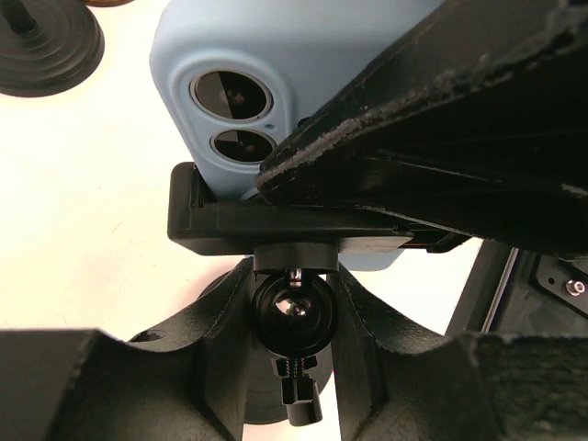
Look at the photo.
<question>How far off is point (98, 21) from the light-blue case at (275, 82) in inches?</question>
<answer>About 14.4 inches.</answer>
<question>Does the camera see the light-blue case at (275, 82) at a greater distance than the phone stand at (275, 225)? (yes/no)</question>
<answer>No.</answer>
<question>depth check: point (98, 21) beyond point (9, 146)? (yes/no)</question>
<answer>Yes.</answer>
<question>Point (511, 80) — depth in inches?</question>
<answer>About 1.7 inches.</answer>
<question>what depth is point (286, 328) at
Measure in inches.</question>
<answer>About 4.3 inches.</answer>
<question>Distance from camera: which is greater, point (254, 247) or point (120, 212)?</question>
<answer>Point (120, 212).</answer>
